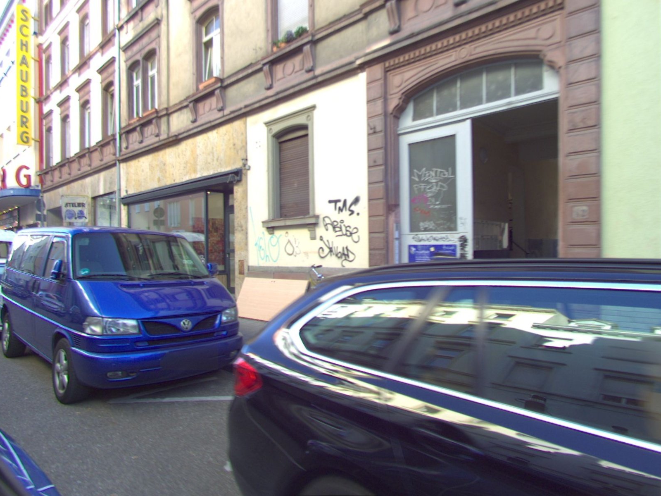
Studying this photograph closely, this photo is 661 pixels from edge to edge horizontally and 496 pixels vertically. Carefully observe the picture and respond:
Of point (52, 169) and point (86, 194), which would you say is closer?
point (86, 194)

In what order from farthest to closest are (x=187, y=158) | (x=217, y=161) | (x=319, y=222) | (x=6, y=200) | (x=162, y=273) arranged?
1. (x=6, y=200)
2. (x=187, y=158)
3. (x=217, y=161)
4. (x=319, y=222)
5. (x=162, y=273)

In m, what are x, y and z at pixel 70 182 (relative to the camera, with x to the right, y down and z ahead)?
(-10.58, -2.60, 17.01)

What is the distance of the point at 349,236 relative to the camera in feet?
23.2

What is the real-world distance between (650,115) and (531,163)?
8.23 metres

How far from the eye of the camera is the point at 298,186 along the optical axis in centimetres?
817

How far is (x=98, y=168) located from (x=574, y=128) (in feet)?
49.6

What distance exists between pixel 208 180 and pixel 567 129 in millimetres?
7789

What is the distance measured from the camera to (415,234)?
6.43m

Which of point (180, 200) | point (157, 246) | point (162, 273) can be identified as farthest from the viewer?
point (180, 200)

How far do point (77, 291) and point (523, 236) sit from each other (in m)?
10.9

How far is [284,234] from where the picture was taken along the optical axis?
822 centimetres

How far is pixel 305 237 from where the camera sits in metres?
7.79

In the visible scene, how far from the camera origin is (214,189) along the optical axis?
34.1 feet

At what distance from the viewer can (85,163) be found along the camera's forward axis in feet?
53.1

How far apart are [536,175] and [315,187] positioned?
804 cm

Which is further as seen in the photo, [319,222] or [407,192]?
[319,222]

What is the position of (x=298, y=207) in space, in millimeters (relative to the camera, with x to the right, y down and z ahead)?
(-640, -779, 8209)

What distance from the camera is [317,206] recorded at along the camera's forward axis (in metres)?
7.59

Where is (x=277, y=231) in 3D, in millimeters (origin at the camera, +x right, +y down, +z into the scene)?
(-1059, -318, 8342)

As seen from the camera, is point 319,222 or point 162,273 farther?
point 319,222

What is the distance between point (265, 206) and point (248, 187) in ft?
2.31

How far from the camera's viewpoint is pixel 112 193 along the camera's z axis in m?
14.5
